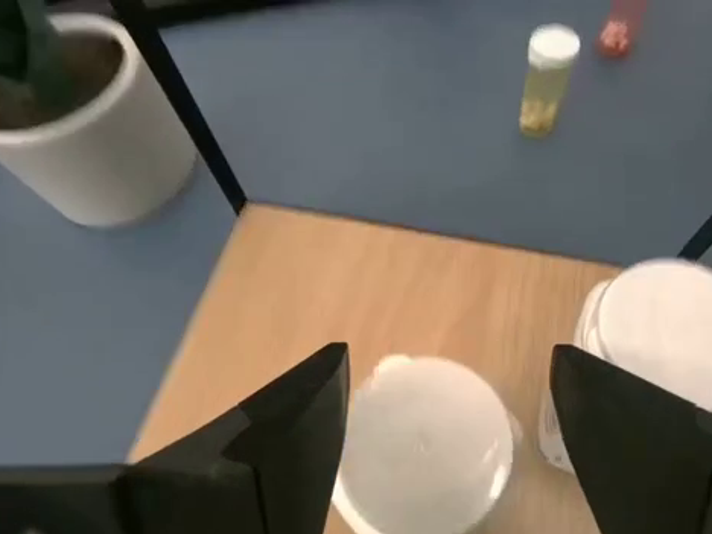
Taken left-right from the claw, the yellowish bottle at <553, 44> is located 2.7 inches to the right.
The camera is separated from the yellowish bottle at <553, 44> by 10.4 inches.
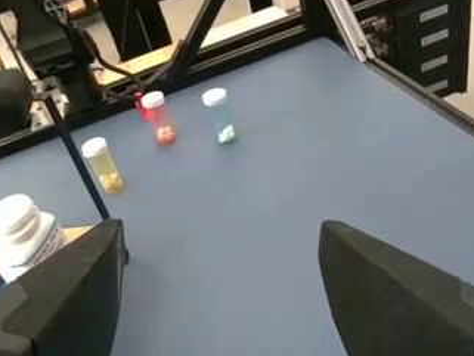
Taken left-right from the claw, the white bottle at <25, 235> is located 4.6 inches to the left.
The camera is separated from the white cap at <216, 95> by 21.0 inches.
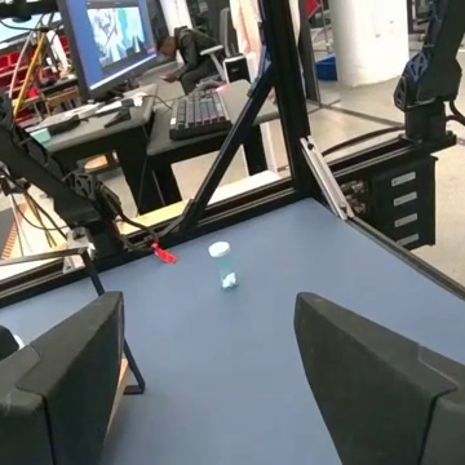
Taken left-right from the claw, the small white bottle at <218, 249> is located 1.9 inches to the right.
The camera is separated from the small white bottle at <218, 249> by 21.9 inches.
